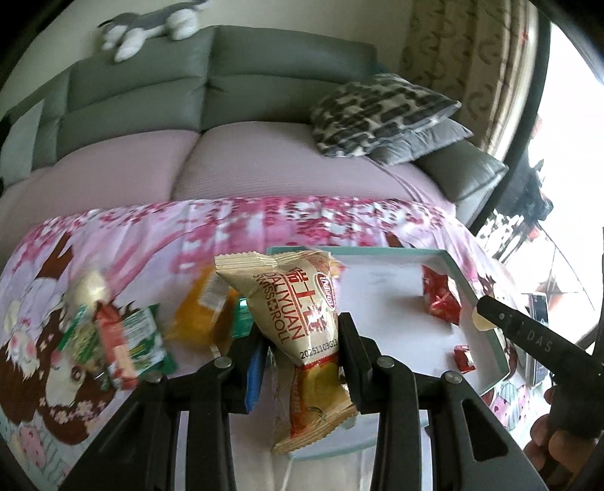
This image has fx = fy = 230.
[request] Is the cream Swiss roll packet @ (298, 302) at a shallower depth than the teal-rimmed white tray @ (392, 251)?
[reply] Yes
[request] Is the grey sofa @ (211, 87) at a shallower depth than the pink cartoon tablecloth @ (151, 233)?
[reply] No
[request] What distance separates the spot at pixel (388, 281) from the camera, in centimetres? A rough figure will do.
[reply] Maybe 31 cm.
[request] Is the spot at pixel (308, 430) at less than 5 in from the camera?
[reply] Yes
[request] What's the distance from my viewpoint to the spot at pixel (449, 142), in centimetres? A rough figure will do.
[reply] Around 58 cm.
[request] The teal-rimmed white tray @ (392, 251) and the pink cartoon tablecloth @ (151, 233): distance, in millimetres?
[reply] About 360 mm, straight-line.
